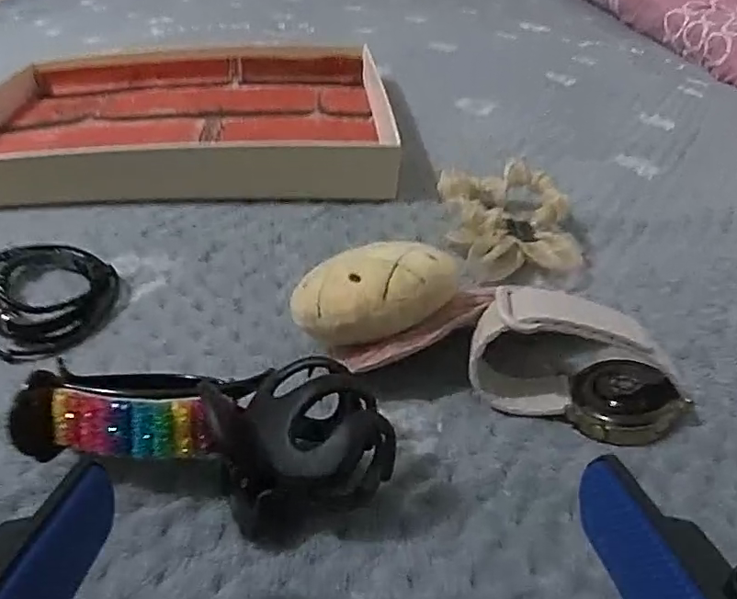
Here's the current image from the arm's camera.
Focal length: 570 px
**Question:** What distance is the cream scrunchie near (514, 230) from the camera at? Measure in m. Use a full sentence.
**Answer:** The camera sees the cream scrunchie near (514, 230) at a depth of 0.266 m.

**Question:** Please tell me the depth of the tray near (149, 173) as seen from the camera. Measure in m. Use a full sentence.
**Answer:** Measured from the camera, the tray near (149, 173) is 0.291 m away.

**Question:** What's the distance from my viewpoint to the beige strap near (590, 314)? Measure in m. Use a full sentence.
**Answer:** The depth of the beige strap near (590, 314) is 0.182 m.

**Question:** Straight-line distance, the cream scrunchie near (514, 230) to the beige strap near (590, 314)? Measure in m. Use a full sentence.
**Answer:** The straight-line distance between the cream scrunchie near (514, 230) and the beige strap near (590, 314) is 0.093 m.

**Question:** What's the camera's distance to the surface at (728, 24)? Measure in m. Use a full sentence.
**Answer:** The surface at (728, 24) is at a depth of 0.715 m.

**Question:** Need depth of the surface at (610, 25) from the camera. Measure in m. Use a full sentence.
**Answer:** The surface at (610, 25) lies at roughly 0.971 m from the camera.

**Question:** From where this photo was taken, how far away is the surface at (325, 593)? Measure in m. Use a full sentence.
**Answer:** The depth of the surface at (325, 593) is 0.138 m.

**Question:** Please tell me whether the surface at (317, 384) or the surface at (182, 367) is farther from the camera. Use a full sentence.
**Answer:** Out of the surface at (317, 384) and the surface at (182, 367), the one further from the camera is the surface at (182, 367).

